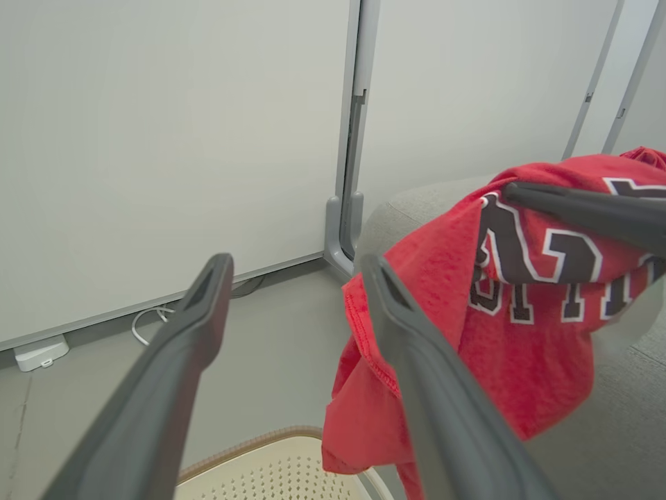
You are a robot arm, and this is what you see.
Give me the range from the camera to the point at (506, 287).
18 cm
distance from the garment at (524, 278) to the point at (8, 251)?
76 cm
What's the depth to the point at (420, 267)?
17 cm
